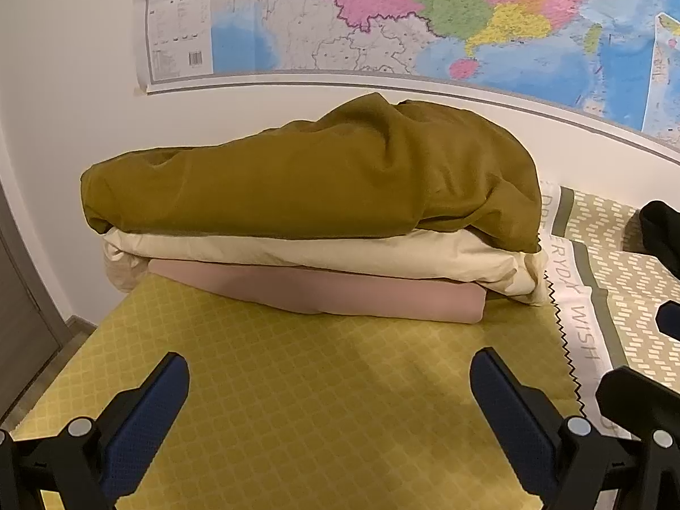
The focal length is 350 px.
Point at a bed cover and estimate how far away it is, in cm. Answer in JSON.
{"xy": [327, 433], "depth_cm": 19.4}
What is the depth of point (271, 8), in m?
0.383
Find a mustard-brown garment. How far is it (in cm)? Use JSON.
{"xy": [316, 177], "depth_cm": 23.9}
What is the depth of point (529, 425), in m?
0.069
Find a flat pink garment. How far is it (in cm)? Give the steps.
Pixel: (344, 296)
Edges: (313, 314), (317, 269)
Span in the image = √((317 − 313)² + (314 − 269)²) = 45 px
Real span ≈ 3.6 cm
Depth = focal length × real span ÷ span in the image = 350 × 3.6 ÷ 45 = 28.0 cm
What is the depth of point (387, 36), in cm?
36.9
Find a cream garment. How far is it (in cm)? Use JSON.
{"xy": [327, 254], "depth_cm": 25.0}
